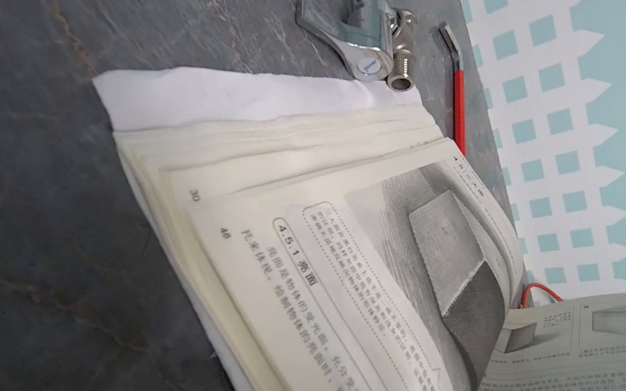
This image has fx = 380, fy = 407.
**Check whether the distance from the camera to the point at [346, 160] exceeds 0.31 m.**
No

**I need to know: is the point at [592, 61] nearer the camera than the point at [246, 92] is?**
No

**From the camera's point of view, which is nearer: the point at [623, 212] or the point at [405, 328]?**
The point at [405, 328]

**What is the depth value of the point at [254, 3]?**
Approximately 0.197 m

